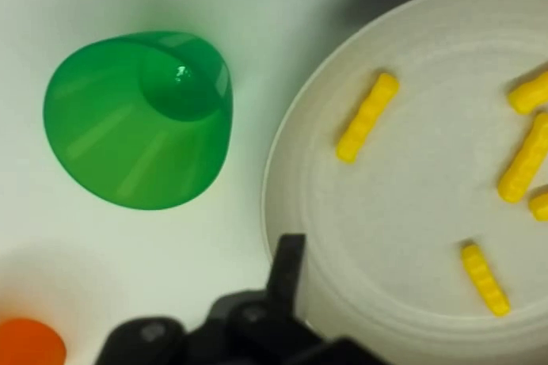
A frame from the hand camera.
### Estimate the green cup's real width, not how big it looks in the image. Use inches. Round it.
3 in

### Which is nearer to us in this shot, the plate at (386, 211) or the green cup?
The green cup

### What's the spatial distance between the plate at (386, 211) and the green cup at (140, 96), in inches? Round it.
6 in

